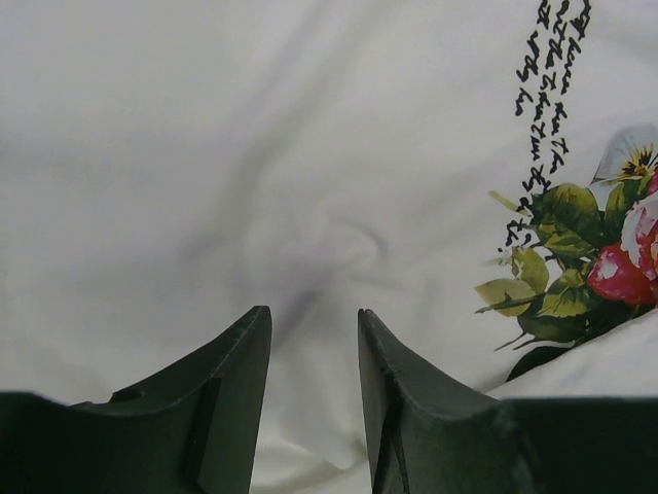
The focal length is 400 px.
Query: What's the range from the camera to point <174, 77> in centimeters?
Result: 15.5 cm
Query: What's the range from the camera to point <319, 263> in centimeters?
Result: 17.9 cm
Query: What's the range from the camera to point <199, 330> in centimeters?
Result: 17.9 cm
